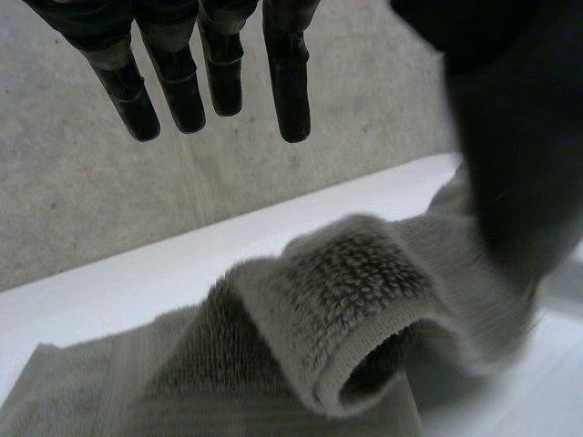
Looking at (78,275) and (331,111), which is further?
(331,111)

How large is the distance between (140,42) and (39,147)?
0.217 metres

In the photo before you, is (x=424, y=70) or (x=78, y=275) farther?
(x=424, y=70)

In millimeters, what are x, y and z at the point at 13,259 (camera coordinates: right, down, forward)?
(-396, 53, 502)

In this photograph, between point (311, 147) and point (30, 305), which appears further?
point (311, 147)

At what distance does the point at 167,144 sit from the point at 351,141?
398 mm

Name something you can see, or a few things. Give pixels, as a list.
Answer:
- towel [354, 301]

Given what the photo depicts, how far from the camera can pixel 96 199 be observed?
546 millimetres

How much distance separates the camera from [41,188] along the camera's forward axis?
1.663 ft

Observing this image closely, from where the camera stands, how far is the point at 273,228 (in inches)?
22.15

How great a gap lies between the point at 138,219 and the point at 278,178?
0.270 m

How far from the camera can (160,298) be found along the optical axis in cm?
40.6

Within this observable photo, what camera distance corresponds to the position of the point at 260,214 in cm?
66.0

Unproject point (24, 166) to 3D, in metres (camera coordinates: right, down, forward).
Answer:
(-0.373, -0.077, 0.492)

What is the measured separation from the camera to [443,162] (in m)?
0.860

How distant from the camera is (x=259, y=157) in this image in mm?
682

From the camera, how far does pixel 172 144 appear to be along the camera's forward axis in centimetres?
59.3

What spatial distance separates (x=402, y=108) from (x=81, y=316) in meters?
0.783
